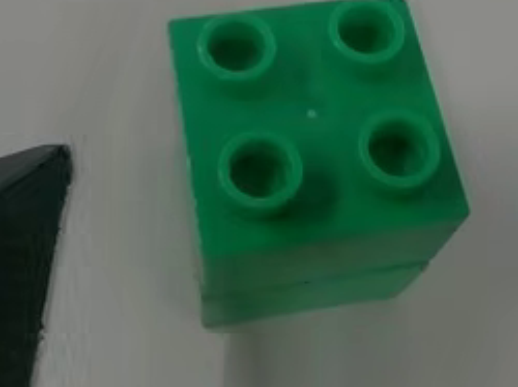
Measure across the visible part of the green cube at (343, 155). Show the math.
True span ≈ 3.2 cm
Opposite edges: (189, 173), (448, 143)
Span in the image = √((448 − 189)² + (173 − 143)²) = 261 px
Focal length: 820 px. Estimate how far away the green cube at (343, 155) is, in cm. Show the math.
Distance = focal length × true span ÷ span in the image = 820 × 3.2 ÷ 261 = 10.1 cm
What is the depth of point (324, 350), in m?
0.122
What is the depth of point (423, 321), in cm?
12.3
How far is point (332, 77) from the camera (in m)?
0.106
